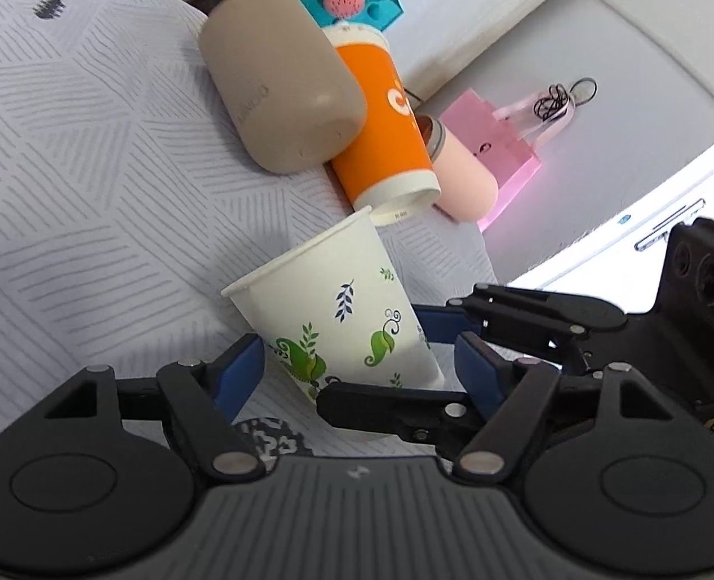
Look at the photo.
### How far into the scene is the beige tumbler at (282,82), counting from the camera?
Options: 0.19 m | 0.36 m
0.19 m

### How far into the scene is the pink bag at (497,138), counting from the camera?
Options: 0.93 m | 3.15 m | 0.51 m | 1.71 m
0.93 m

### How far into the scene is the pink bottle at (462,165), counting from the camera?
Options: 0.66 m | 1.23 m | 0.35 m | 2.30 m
0.35 m

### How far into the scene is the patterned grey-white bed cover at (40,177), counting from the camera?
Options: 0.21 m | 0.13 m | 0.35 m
0.13 m

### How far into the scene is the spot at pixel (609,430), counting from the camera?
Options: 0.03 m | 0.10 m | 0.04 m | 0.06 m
0.06 m

